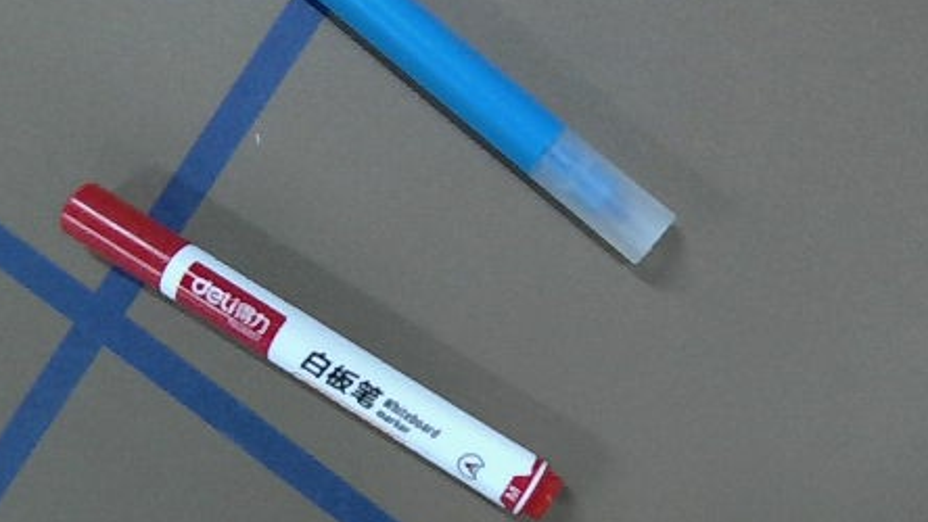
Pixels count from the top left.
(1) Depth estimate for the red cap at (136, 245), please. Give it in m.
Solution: 0.244 metres
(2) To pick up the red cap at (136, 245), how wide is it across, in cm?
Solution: 1.4 centimetres
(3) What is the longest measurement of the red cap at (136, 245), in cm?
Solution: 3.0 centimetres
